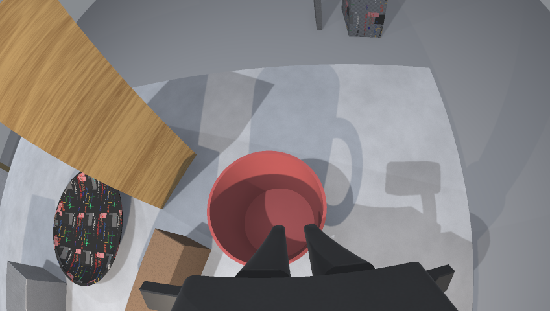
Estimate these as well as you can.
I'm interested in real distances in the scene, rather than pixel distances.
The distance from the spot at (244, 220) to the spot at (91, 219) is 239 mm.
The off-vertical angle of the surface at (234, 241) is 5 degrees.
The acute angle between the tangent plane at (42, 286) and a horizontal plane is 90 degrees.
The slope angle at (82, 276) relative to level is 34 degrees.
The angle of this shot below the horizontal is 64 degrees.
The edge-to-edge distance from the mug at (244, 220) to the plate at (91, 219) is 150 mm.
